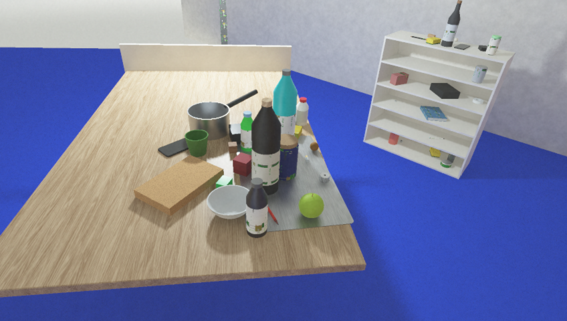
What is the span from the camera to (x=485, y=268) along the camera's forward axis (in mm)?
1973

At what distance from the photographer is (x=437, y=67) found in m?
2.63

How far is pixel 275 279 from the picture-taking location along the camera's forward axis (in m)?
1.84

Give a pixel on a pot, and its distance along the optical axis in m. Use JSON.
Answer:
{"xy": [212, 112], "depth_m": 1.475}

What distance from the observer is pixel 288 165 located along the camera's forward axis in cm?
112.0

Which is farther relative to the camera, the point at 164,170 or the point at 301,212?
the point at 164,170

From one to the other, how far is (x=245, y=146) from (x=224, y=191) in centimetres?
28.9

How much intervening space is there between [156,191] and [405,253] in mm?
1571

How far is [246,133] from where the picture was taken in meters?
1.26

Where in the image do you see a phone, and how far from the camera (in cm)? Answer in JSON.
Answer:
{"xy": [174, 148], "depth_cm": 129.1}

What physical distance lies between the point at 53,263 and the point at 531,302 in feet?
7.12

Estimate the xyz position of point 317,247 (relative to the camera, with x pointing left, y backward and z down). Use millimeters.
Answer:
(-92, -923, 235)

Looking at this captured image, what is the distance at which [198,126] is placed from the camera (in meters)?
1.33

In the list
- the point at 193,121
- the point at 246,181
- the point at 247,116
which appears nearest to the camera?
the point at 246,181

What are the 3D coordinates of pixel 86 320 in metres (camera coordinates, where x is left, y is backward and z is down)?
(0.929, -1.602, 0.756)

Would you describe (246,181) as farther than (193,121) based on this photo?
No

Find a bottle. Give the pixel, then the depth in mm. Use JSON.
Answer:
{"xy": [285, 102], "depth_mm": 1194}

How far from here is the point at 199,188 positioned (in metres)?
1.07

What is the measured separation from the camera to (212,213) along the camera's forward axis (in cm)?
101.3

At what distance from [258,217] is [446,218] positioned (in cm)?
186.8

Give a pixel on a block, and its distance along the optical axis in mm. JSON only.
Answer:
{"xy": [242, 164], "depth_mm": 1150}
